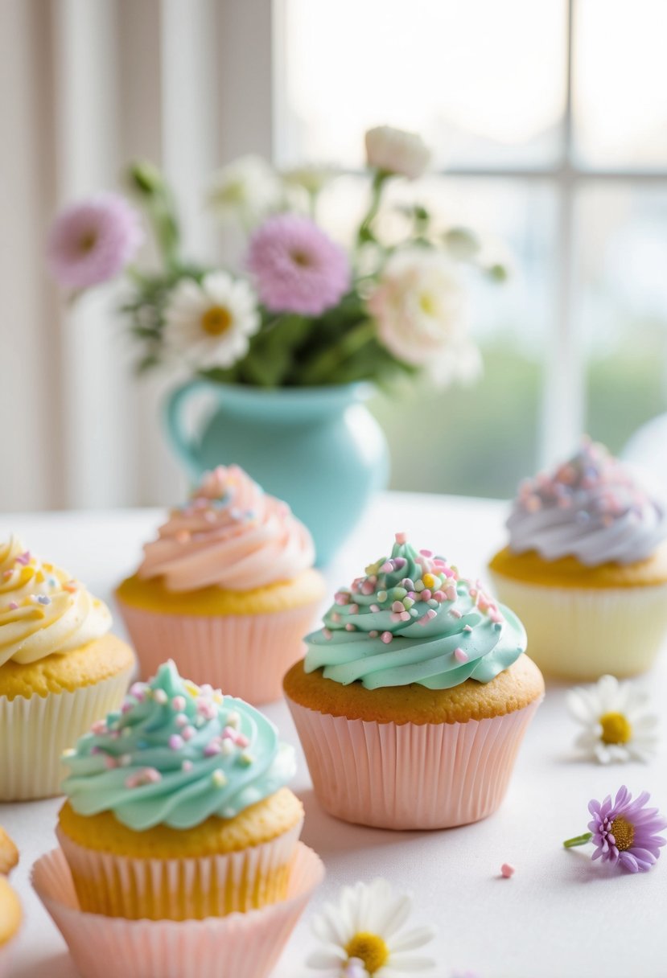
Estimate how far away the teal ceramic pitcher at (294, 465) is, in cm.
95.8
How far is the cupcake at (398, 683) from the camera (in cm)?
77.8
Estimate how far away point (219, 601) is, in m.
0.866
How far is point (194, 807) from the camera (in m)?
0.699
